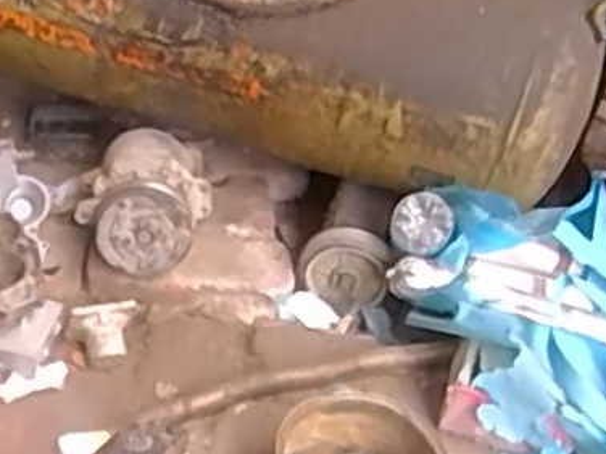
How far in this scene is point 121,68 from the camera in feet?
3.379

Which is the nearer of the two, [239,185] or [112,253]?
[112,253]

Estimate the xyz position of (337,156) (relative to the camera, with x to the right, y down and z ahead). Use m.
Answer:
(0.037, -0.074, 1.058)

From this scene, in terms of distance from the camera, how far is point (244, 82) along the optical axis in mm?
1013

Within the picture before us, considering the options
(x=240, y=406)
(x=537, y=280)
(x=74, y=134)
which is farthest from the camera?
(x=74, y=134)

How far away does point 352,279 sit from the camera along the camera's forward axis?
1.125 metres

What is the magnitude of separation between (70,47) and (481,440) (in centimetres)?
57.8

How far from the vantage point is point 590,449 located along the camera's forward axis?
954 millimetres

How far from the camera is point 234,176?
126.5cm

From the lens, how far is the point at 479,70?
3.241 ft

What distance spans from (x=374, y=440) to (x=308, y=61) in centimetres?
37.6

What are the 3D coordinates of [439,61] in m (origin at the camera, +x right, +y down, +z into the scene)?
(0.134, -0.162, 0.989)

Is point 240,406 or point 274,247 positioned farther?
point 274,247

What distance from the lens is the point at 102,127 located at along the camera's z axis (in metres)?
1.232

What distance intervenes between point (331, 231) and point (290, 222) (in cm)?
18.4

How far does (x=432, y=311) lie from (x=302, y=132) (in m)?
0.230

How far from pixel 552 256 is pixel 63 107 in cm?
61.5

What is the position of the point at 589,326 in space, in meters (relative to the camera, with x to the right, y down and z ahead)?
(0.309, 0.108, 1.075)

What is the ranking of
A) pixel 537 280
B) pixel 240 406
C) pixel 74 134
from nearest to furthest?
pixel 240 406
pixel 537 280
pixel 74 134

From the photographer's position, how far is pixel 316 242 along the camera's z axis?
1.120m

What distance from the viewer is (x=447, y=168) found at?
1.028 metres

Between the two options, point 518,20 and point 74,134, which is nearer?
point 518,20

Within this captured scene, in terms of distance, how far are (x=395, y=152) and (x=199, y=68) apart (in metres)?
0.220
